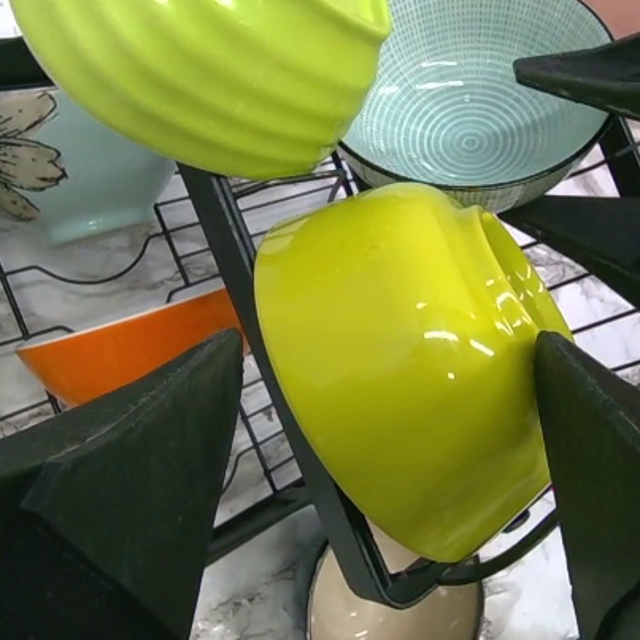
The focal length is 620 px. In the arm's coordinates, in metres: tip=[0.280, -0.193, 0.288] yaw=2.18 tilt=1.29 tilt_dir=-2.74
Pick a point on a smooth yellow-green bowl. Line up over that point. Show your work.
Smooth yellow-green bowl: pixel (410, 353)
Where the gripper would land: (386, 345)
Offset right in the picture ≈ -0.001 m
Offset up in the picture ≈ -0.005 m
Picture right, in the arm's axes = (cos(yaw), sin(yaw)) = (cos(2.18), sin(2.18)) = (-0.572, 0.820)
Picture up, in the arm's axes = (-sin(yaw), cos(yaw)) = (-0.820, -0.572)
Move = offset right * picture right + offset up * picture up = -0.001 * (-0.572, 0.820) + (-0.005) * (-0.820, -0.572) = (0.005, 0.002) m
New position = tip + move = (0.280, -0.193) + (0.005, 0.002) = (0.285, -0.191) m
Distance to move = sqrt(0.005^2 + 0.002^2) = 0.005 m
Lined up already (within 0.02 m)? 0.005 < 0.02, so yes
